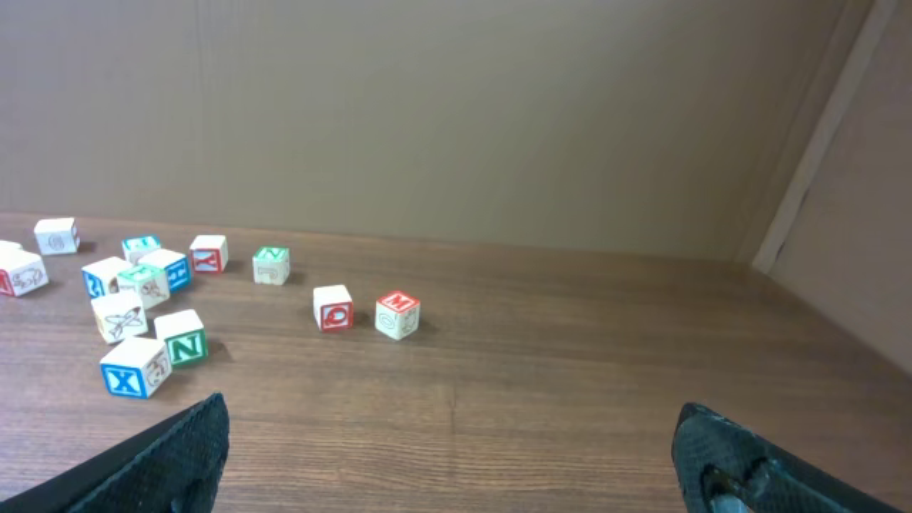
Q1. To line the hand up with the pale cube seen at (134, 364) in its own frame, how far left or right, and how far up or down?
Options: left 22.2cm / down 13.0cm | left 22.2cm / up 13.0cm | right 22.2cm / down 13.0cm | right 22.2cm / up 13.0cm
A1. left 22.2cm / down 13.0cm

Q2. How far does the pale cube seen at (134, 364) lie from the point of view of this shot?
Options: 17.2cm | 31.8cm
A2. 31.8cm

